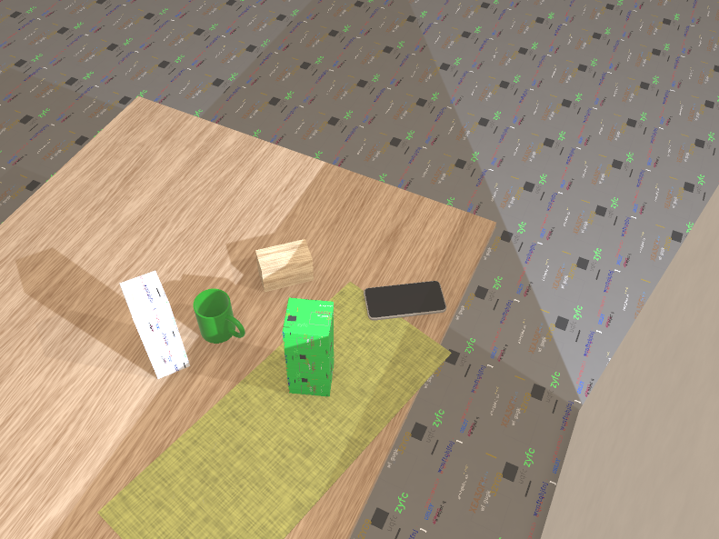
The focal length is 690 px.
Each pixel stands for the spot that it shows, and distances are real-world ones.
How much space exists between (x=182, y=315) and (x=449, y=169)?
4.586ft

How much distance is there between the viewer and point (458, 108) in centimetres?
268.3

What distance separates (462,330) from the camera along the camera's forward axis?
2.06 metres

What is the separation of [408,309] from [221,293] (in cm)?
35.7

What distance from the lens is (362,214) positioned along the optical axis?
1502 mm

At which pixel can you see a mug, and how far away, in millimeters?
(219, 324), 1248 millimeters

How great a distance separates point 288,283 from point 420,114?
1.48m

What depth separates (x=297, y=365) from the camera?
1150 millimetres

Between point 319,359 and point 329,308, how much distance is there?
0.09 meters

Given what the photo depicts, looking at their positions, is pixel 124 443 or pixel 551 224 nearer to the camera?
pixel 124 443

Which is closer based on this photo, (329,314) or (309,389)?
(329,314)

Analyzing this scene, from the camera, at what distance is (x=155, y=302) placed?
1100mm

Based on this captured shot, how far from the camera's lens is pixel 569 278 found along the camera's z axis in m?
2.19

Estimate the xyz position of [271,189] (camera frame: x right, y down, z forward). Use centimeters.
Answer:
(-19.7, -17.8, 154.0)

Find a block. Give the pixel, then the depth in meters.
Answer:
[284, 264], 1.323 meters

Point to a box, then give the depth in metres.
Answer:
(155, 324), 1.124 metres

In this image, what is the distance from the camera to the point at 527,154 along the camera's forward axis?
8.305 feet

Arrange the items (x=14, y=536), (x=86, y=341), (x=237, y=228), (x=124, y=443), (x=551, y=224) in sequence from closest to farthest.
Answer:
(x=14, y=536) < (x=124, y=443) < (x=86, y=341) < (x=237, y=228) < (x=551, y=224)

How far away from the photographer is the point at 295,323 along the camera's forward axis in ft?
3.55

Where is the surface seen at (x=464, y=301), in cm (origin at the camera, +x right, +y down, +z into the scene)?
(32.4, 9.8, 212.1)
